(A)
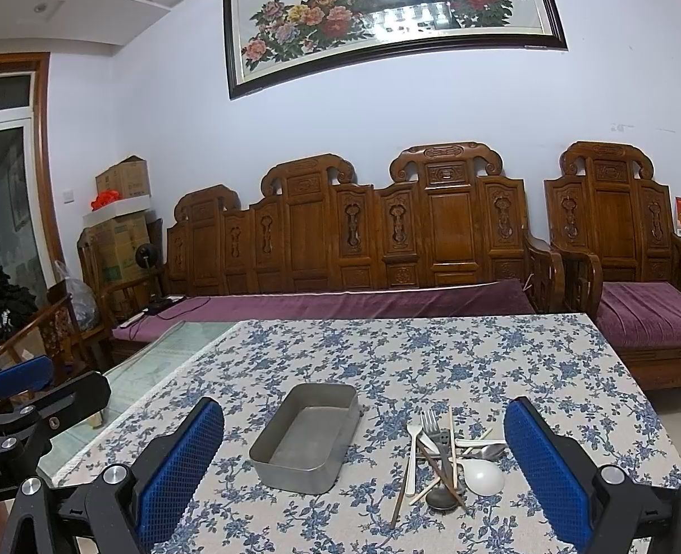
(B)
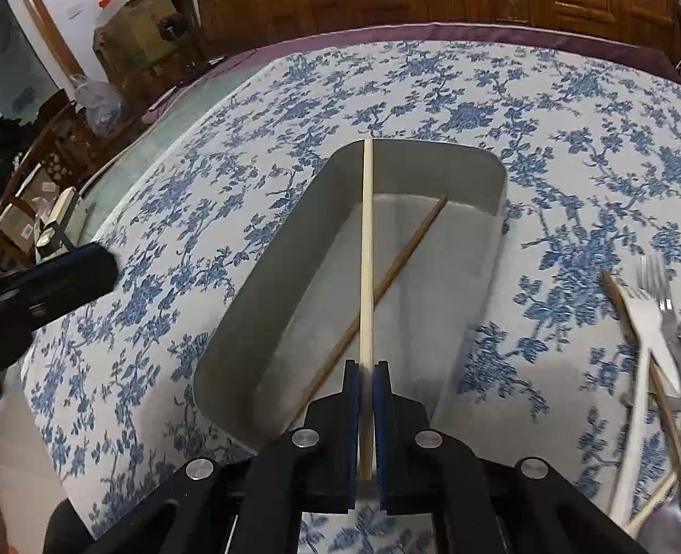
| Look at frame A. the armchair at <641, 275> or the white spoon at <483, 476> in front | the white spoon |
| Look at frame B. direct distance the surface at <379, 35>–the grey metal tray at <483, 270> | 105.2 centimeters |
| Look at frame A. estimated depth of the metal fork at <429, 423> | 51.9 centimeters |
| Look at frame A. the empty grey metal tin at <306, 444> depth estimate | 51.8 centimeters |
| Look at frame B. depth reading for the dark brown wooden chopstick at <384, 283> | 22.0 centimeters |
